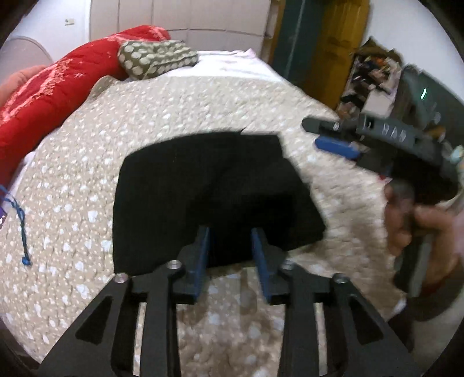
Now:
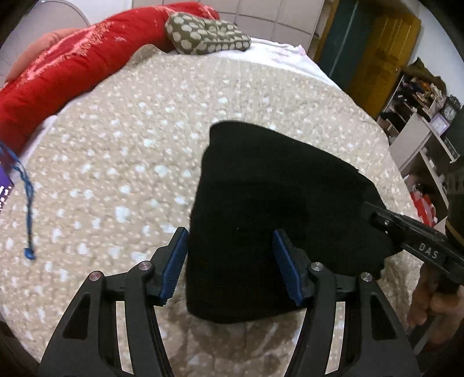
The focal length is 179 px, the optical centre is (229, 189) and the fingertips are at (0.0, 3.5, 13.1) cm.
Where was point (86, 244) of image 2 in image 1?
[69, 243]
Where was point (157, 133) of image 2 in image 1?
[114, 153]
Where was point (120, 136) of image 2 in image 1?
[87, 160]
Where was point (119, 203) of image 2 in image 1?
[90, 208]
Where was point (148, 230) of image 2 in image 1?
[111, 223]
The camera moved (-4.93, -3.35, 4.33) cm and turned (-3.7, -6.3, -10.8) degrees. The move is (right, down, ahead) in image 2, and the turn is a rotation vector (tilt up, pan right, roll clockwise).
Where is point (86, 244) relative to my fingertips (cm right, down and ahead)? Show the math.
Same point in image 1: (69, 243)
Lens distortion: too large to triangulate
Depth ≈ 12.5 cm
Right of the camera ≈ -13.8 cm
Down from the camera ≈ 5.3 cm
From the fingertips = (right, down, depth) − fingertips = (-13.8, 5.3, 12.5) − (0.0, 3.5, 13.1) = (-13.8, 1.8, -0.6) cm
Between the fingers? no
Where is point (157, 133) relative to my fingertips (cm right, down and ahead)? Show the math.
Same point in image 1: (114, 153)
Lens distortion: too large to triangulate
Depth ≈ 22.0 cm
Right of the camera ≈ -9.8 cm
Down from the camera ≈ -7.6 cm
From the fingertips = (right, down, depth) − fingertips = (-9.8, -7.6, 22.0) − (0.0, 3.5, 13.1) = (-9.8, -11.1, 8.9) cm
Between the fingers? no
